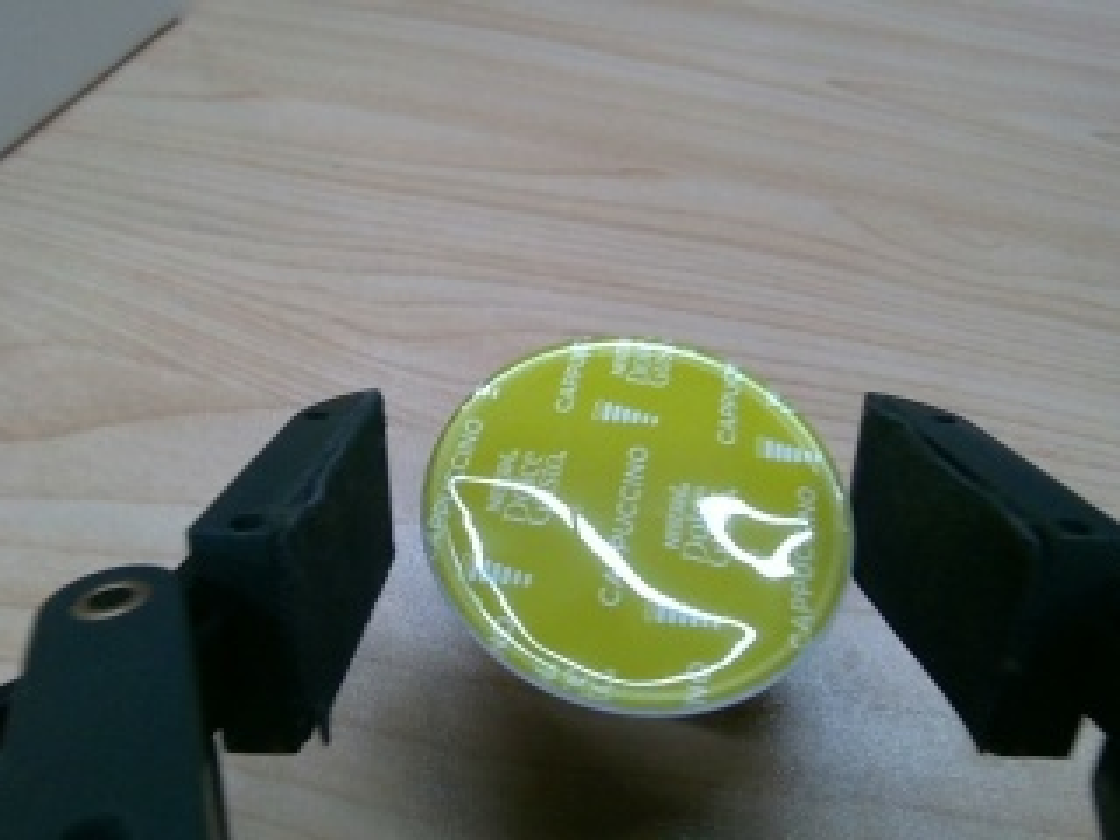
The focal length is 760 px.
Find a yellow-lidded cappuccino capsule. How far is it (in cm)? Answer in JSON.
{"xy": [638, 530], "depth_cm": 9.2}
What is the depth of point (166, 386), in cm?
14.7
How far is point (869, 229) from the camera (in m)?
0.19
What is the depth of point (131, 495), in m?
0.13
